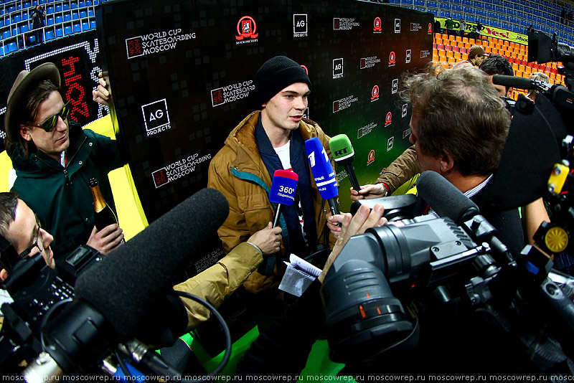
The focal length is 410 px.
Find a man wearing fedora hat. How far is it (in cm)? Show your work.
Pixel: (59, 161)
Endpoints: (24, 71), (105, 253)
Size in the image = sqrt((105 - 24)^2 + (253 - 71)^2) = 199 px
True size ≈ 62.6 cm
Depth = focal length * true size / size in the image = 410 * 62.6 / 199 = 129.0 cm
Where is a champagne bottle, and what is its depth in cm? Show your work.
Pixel: (101, 207)
Endpoints: (92, 178), (106, 225)
Size in the image = sqrt((106 - 92)^2 + (225 - 178)^2) = 49 px
True size ≈ 16.4 cm
Depth = focal length * true size / size in the image = 410 * 16.4 / 49 = 137.2 cm
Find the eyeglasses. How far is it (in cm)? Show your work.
Pixel: (36, 243)
Endpoints: (24, 257), (37, 216)
Size in the image = sqrt((37 - 24)^2 + (257 - 216)^2) = 43 px
True size ≈ 10.6 cm
Depth = focal length * true size / size in the image = 410 * 10.6 / 43 = 101.1 cm
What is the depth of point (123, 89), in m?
1.220
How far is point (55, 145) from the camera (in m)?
1.271
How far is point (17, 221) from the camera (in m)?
0.949
